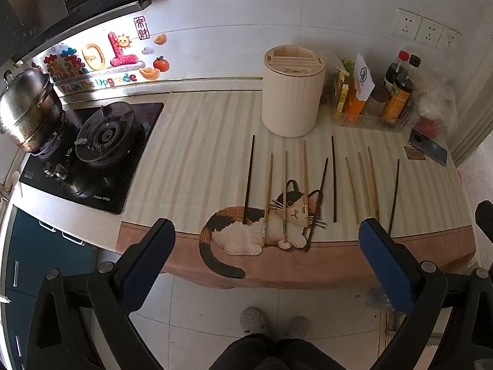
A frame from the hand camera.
* **the striped counter mat at (x=199, y=140) camera range (m):** 0.540
* **the cream utensil holder distance from viewpoint (m):** 0.439
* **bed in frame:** no
* **printed cat position in the image:** (x=264, y=224)
